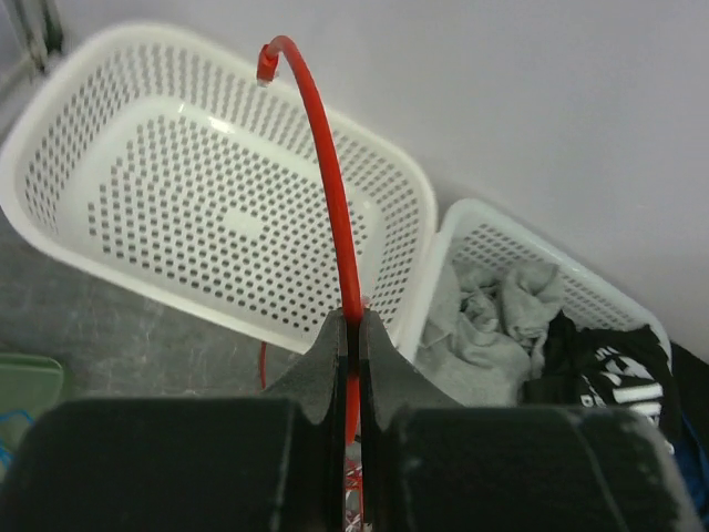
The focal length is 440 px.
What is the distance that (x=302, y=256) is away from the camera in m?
0.47

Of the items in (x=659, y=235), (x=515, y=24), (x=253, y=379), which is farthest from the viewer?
(x=659, y=235)

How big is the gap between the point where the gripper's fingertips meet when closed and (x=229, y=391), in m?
0.31

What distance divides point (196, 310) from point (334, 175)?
0.802 ft

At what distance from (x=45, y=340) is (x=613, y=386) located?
53.6cm

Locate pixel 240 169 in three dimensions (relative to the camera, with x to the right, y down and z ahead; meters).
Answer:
(-0.131, -0.108, 0.475)

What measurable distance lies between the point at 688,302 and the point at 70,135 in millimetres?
711

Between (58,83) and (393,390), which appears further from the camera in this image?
(58,83)

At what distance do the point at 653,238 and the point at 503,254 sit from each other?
0.519 ft

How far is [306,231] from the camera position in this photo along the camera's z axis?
485 mm

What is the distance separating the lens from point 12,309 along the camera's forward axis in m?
0.36

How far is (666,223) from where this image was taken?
44.2cm

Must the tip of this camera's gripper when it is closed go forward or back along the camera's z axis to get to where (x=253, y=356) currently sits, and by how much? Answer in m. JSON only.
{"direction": "forward", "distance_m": 0.280}

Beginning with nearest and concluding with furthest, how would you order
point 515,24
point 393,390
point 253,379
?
point 393,390, point 515,24, point 253,379

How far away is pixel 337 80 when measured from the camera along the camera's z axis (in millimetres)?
413

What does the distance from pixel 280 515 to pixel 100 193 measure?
0.46 meters

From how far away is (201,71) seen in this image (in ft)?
1.40

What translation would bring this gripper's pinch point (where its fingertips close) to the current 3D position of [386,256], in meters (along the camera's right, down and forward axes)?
(0.030, -0.031, 0.345)

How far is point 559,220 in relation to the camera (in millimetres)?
488

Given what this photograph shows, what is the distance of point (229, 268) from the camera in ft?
1.44

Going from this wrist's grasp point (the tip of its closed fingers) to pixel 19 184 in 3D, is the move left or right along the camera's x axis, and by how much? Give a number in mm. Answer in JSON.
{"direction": "left", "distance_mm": 250}

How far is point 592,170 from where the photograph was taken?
412mm

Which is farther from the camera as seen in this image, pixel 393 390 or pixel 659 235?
pixel 659 235

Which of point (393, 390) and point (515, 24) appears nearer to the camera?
point (393, 390)

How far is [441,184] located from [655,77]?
0.22 meters

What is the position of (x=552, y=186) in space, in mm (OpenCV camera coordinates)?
(198, -84, 447)

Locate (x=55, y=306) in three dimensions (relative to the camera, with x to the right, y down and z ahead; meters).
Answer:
(-0.265, 0.034, 0.373)
